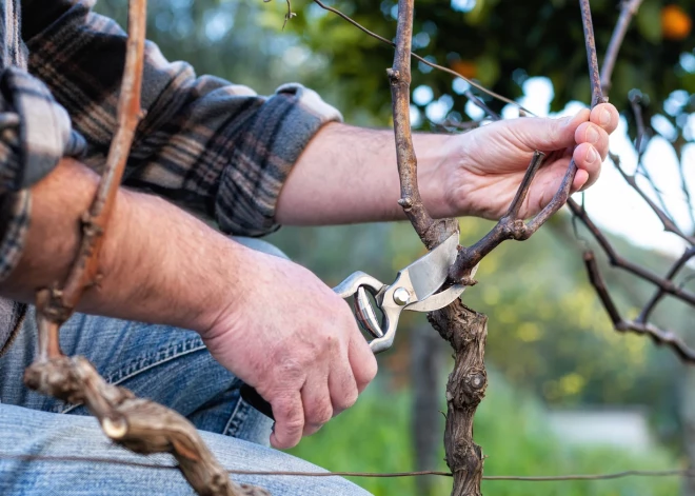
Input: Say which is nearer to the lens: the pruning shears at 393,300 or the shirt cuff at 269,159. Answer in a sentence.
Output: Comparing how far the pruning shears at 393,300 and the shirt cuff at 269,159 are from the camera, the nearer is the pruning shears.
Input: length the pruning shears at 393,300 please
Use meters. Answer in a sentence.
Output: The true length of the pruning shears at 393,300, not its pixel size, is 0.177 m.
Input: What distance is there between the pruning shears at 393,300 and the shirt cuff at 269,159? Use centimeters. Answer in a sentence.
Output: The actual distance between the pruning shears at 393,300 and the shirt cuff at 269,159 is close to 24.4 cm.
